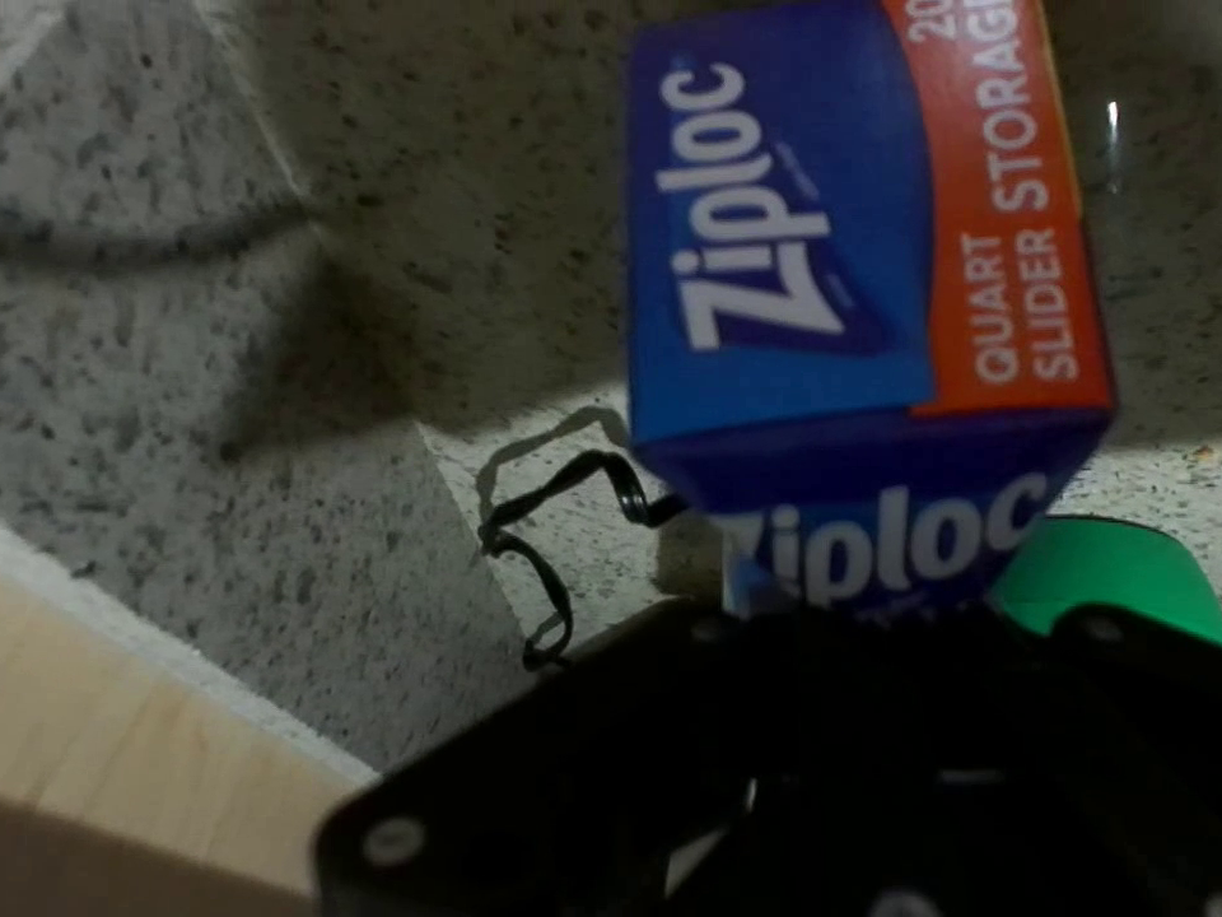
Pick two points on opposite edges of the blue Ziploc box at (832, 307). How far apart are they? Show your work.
True size ~ 4.7 cm
Endpoints: (632, 309), (1095, 305)
Size in pixels = sqrt((1095 - 632)**2 + (309 - 305)**2) = 463 px
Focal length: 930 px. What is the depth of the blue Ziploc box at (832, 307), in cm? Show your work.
Depth = focal length * true size / size in pixels = 930 * 4.7 / 463 = 9.4 cm
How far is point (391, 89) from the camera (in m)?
0.192
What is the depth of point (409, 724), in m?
0.349
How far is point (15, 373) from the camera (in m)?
0.153
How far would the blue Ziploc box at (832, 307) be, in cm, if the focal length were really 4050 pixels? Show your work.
Depth = focal length * true size / size in pixels = 4050 * 4.7 / 463 = 41.1 cm
